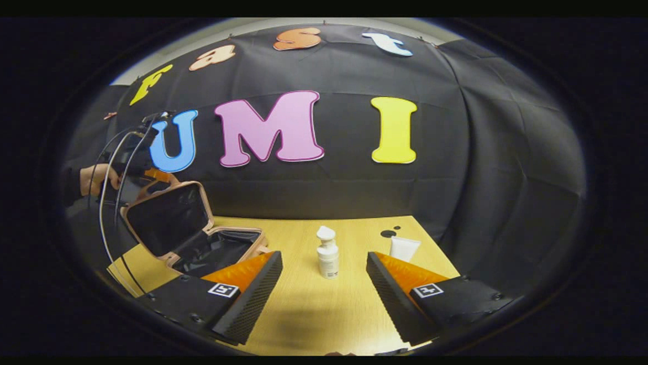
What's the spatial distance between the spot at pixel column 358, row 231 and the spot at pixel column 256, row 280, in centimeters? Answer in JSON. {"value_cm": 53.4}
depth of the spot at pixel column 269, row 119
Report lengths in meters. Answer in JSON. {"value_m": 0.540}
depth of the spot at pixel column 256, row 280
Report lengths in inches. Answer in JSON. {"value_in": 3.5}
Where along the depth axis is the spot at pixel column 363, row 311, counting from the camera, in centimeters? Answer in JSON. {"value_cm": 25.8}
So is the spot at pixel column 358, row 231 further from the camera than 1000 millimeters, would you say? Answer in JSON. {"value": false}
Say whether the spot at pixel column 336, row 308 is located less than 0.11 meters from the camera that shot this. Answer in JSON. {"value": false}
